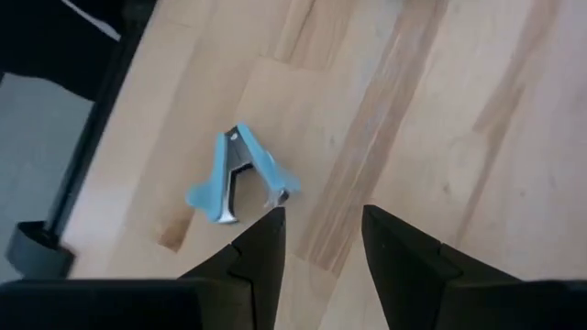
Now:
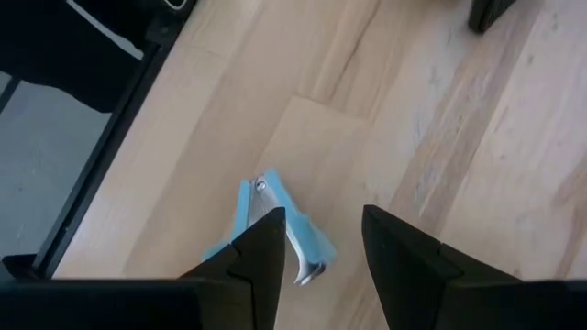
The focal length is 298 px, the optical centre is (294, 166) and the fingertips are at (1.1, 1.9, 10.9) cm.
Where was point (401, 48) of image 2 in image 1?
[349, 6]
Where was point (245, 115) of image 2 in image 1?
[218, 77]
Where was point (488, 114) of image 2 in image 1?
[423, 57]
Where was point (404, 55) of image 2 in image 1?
[352, 12]
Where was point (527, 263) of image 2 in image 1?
[454, 181]
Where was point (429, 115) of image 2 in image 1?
[375, 63]
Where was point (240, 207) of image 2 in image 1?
[217, 158]
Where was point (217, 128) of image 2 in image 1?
[194, 91]
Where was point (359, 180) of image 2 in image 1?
[317, 124]
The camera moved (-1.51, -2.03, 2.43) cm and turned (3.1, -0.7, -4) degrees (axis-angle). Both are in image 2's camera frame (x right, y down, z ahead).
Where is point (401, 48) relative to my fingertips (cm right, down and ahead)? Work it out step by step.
In image 1: (349, 6)
Lens distortion: small
Corrected for the turn = (349, 6) rotated by (-3.1, 0.7, 4) degrees = (361, 30)
Parallax in x = 361 - 401 = -40 px
Pixels from centre = 361 - 294 = 67 px
Depth = (focal length * move right - pixels from centre * move ahead) / parallax = (298 * (-1.51) - 67 * 2.43) / (-40) = (-449.98 - 162.81) / (-40) = -612.79 / (-40) = 15.3 cm
Right of the camera = (x - centre x) * depth / focal length = (401 - 294) * 15.3 / 298 = 5.5 cm
Down from the camera = (y - centre y) * depth / focal length = (48 - 166) * 15.3 / 298 = -6.1 cm
From the fingertips = (right, down, depth) - fingertips = (5.5, -6.1, 15.3) - (1.1, 1.9, 10.9) = (4.4, -8.0, 4.4) cm
Is that point where the fingertips would close? no
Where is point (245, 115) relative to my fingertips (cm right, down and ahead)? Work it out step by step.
In image 1: (218, 77)
Lens distortion: small
Corrected for the turn = (218, 77) rotated by (-3.1, 0.7, 4) degrees = (229, 90)
Parallax in y = 90 - 115 = -25 px
Pixels from centre = 90 - 166 = -76 px
Depth = (focal length * move down - pixels from centre * move ahead) / parallax = (298 * (-2.03) - (-76) * 2.43) / (-25) = (-604.94 - (-184.68)) / (-25) = -420.26 / (-25) = 16.8 cm
Right of the camera = (x - centre x) * depth / focal length = (245 - 294) * 16.8 / 298 = -2.8 cm
Down from the camera = (y - centre y) * depth / focal length = (115 - 166) * 16.8 / 298 = -2.9 cm
From the fingertips = (right, down, depth) - fingertips = (-2.8, -2.9, 16.8) - (1.1, 1.9, 10.9) = (-3.9, -4.8, 5.9) cm
Is that point where the fingertips would close? no
